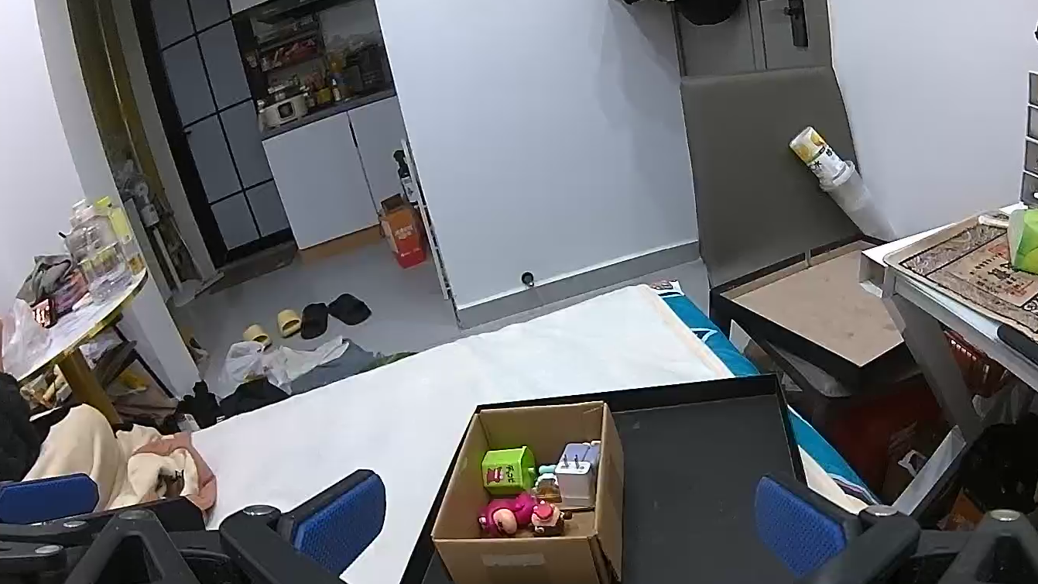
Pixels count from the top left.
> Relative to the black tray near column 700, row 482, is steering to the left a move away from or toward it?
Away from
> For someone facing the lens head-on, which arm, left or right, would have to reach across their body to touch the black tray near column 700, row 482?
Right
